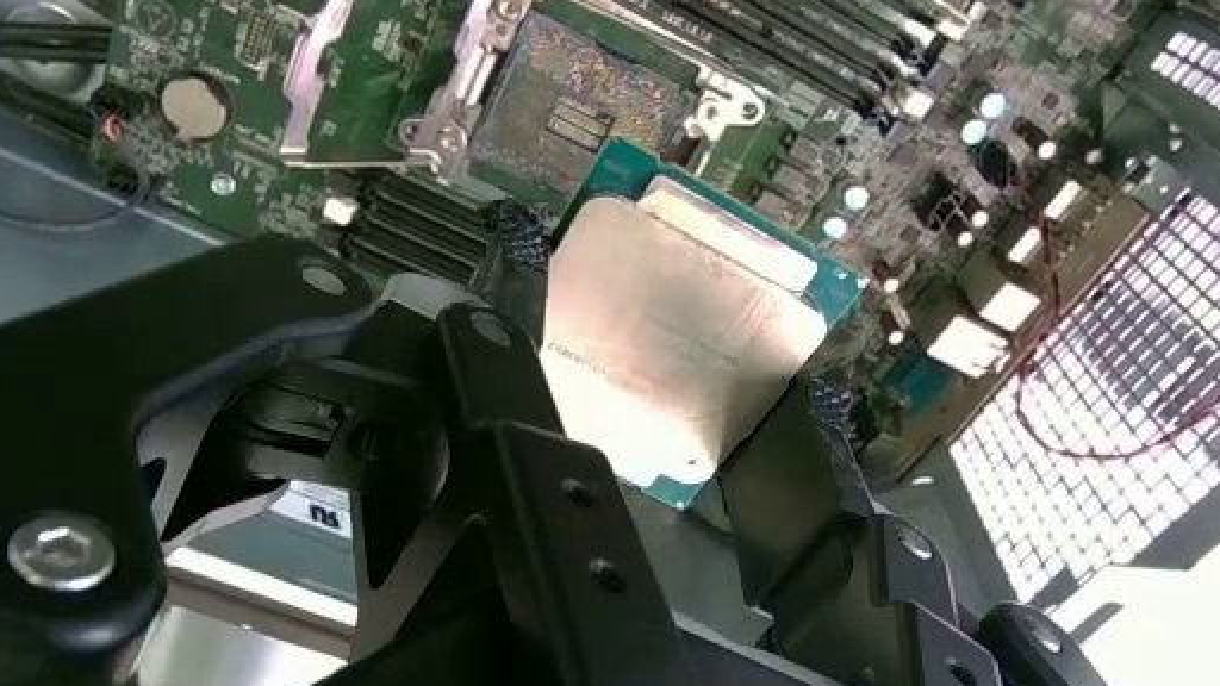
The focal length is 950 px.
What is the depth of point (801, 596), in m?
0.126
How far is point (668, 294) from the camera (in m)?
0.141
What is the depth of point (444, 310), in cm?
11.1
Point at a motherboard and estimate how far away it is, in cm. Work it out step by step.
Position in the image: (380, 41)
Edge pixels: (98, 135), (1099, 135)
Size in the image = 1099 - 98 = 1001 px
True size: about 31.8 cm
Distance from the camera = focal length * true size / size in the image = 950 * 31.8 / 1001 = 30.2 cm
